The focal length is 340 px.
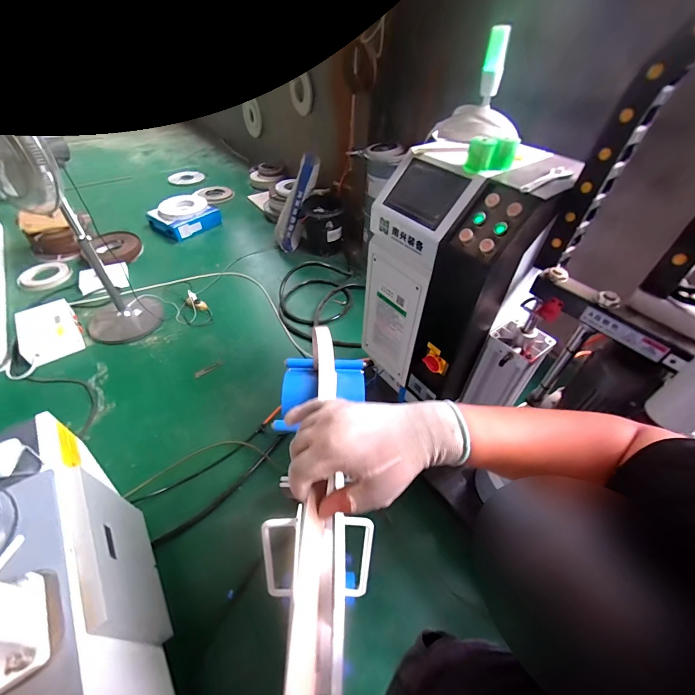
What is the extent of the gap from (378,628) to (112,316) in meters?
2.186

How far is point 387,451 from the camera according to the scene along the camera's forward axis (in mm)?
297

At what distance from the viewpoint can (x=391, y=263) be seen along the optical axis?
1.012 metres

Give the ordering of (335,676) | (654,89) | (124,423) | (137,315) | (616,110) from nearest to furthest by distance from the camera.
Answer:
(654,89) → (616,110) → (335,676) → (124,423) → (137,315)

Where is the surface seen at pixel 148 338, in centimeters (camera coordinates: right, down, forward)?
(-120.5, -5.6, 203.5)

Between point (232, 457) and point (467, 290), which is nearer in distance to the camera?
point (467, 290)

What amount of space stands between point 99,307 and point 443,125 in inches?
91.45

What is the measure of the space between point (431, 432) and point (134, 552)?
1119mm

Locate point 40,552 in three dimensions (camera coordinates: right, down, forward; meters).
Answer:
(-0.672, 0.449, 0.736)

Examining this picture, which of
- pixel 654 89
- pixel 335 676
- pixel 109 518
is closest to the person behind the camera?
pixel 654 89

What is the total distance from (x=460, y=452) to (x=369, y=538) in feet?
1.325

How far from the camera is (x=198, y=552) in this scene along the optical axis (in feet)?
3.907

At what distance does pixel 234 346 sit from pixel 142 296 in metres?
0.750

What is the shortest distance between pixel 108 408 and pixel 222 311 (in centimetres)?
84.4

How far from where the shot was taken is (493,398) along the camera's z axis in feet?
3.550

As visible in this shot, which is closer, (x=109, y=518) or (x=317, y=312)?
(x=109, y=518)

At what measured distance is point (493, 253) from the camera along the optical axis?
2.536 ft

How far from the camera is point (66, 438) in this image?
3.460 ft

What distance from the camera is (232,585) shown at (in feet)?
3.925

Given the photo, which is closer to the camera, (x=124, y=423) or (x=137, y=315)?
(x=124, y=423)

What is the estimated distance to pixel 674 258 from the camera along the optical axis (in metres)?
0.689

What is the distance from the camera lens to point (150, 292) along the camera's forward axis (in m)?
2.230

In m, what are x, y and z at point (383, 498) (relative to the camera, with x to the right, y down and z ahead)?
(0.031, 0.132, 0.294)
